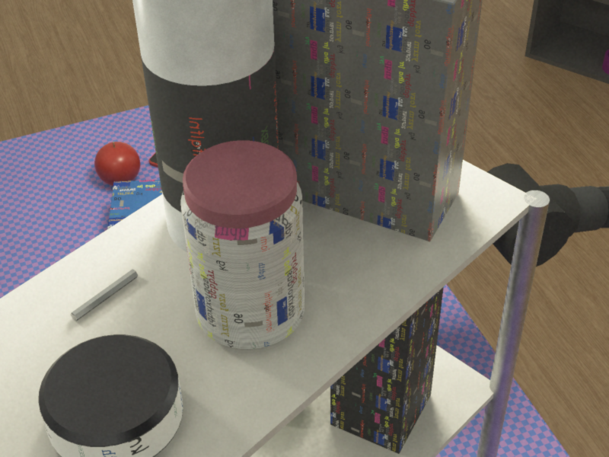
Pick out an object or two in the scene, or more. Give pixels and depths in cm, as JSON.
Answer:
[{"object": "can", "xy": [111, 398], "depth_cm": 59.0}, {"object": "jar", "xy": [244, 243], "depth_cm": 58.7}]

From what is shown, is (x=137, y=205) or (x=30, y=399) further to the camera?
(x=137, y=205)

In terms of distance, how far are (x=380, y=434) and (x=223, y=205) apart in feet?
1.218

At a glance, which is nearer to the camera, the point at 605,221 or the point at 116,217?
the point at 605,221

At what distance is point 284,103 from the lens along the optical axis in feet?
2.335

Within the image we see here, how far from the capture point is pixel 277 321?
0.644 m

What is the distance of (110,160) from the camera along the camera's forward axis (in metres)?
1.484

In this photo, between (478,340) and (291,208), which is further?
(478,340)

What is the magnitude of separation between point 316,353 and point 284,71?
0.649 ft

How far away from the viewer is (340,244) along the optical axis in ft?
2.406

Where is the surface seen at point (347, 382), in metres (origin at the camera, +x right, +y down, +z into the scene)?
(0.037, 0.133, 0.846)

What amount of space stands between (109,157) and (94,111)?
1.512 meters

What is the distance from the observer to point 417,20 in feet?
2.017

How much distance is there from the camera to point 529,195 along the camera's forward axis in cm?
77.1

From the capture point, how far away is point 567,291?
7.802 feet

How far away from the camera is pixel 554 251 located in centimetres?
119.9

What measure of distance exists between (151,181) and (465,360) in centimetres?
52.5

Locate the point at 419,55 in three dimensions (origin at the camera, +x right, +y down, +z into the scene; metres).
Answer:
(0.074, -0.111, 0.631)
